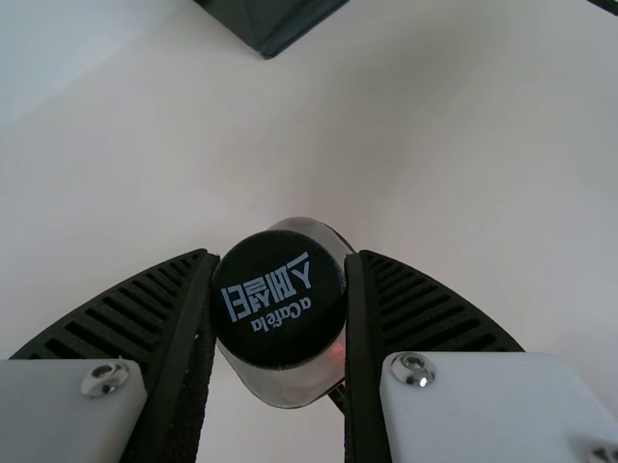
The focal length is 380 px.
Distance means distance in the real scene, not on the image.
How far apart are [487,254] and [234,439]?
0.797 feet

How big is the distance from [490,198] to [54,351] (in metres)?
0.323

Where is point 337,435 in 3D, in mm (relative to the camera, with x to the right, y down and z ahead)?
(21, 152, 271)

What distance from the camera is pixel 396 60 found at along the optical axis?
0.377 metres

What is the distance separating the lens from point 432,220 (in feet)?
1.044

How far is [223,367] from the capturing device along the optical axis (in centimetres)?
29.3

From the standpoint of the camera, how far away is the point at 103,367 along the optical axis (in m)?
0.069

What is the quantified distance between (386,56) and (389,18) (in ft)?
0.167

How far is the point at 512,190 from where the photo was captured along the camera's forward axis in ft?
1.053

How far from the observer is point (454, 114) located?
35.0cm

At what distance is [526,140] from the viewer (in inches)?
13.21

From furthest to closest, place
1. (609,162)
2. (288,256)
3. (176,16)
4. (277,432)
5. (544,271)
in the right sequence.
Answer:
1. (176,16)
2. (609,162)
3. (544,271)
4. (277,432)
5. (288,256)

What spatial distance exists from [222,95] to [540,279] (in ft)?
1.092

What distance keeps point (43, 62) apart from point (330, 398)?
0.415 meters

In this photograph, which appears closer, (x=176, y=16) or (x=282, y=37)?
(x=282, y=37)

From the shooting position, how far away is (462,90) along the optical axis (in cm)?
35.8

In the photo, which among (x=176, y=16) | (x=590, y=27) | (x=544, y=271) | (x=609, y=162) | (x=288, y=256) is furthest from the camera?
(x=176, y=16)

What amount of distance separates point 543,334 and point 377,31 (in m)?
0.323

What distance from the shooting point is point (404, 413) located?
61 millimetres

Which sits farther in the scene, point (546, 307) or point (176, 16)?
point (176, 16)

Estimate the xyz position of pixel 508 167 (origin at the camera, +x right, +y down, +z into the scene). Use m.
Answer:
(0.175, -0.051, 0.328)

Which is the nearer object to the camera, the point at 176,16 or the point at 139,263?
the point at 139,263

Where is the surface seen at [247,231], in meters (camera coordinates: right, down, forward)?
(-0.053, 0.005, 0.329)
